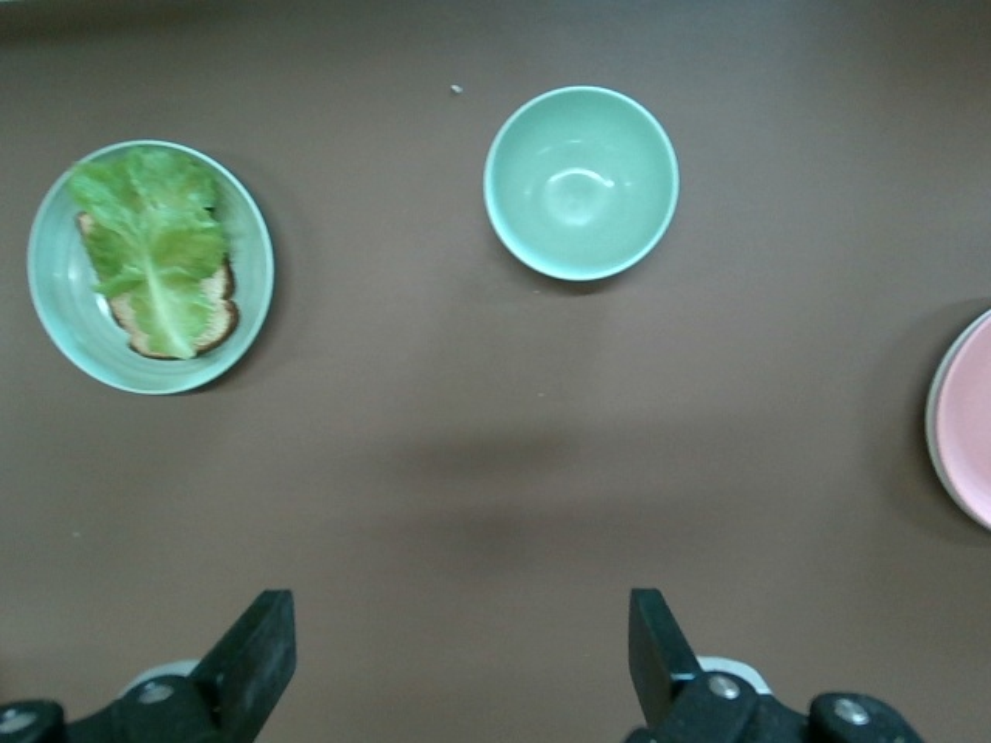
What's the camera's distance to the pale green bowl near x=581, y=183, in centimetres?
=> It's roughly 45.5 centimetres from the lens.
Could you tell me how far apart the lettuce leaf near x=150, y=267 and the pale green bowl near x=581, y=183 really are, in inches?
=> About 13.2 inches apart.
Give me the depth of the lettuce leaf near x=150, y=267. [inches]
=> I'd estimate 18.0 inches.
